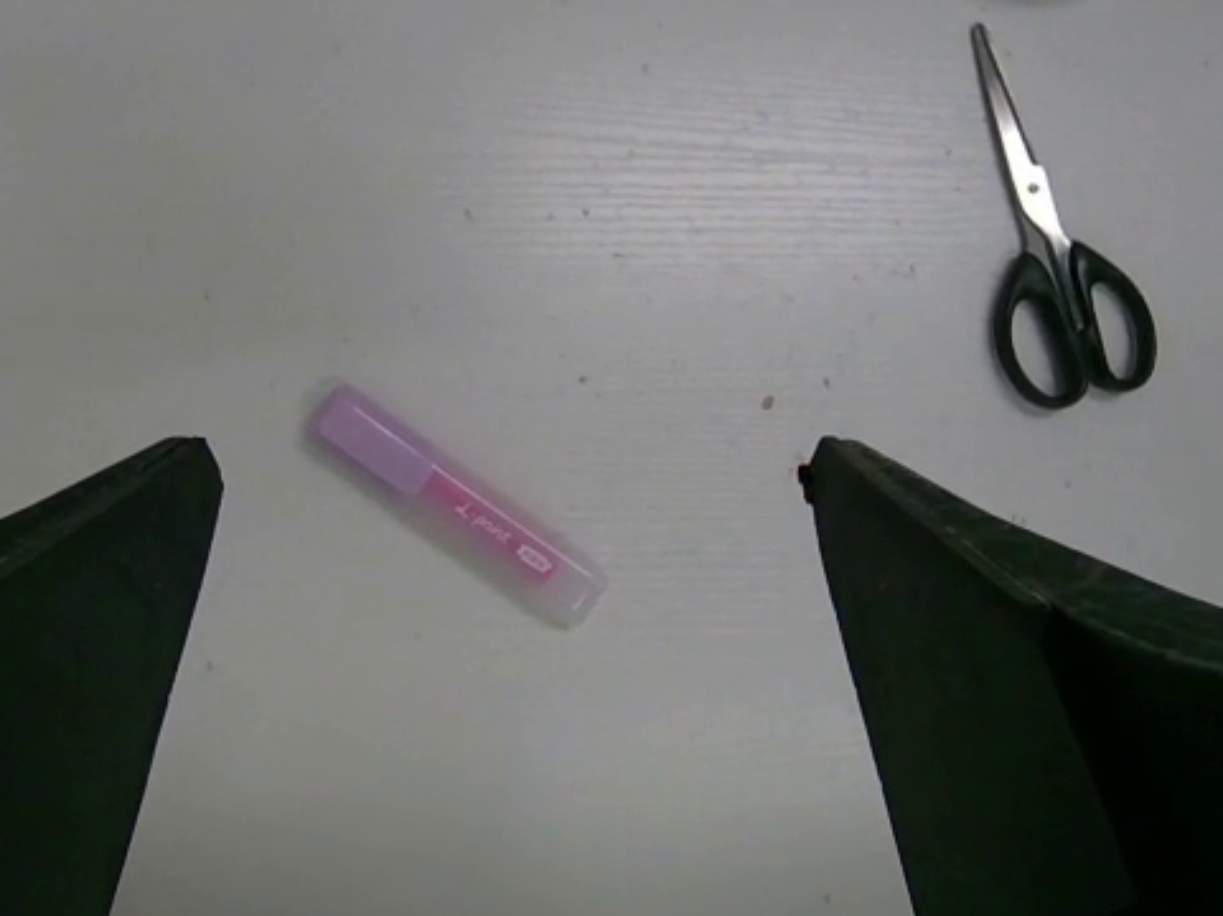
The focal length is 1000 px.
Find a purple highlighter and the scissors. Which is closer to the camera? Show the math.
Purple highlighter: at (540, 566), depth ≈ 34.8 cm
Scissors: at (1056, 273), depth ≈ 38.8 cm
Depths: 34.8 < 38.8
Answer: purple highlighter
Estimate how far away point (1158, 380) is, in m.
0.392
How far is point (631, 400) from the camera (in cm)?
36.6
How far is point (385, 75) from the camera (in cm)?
37.0
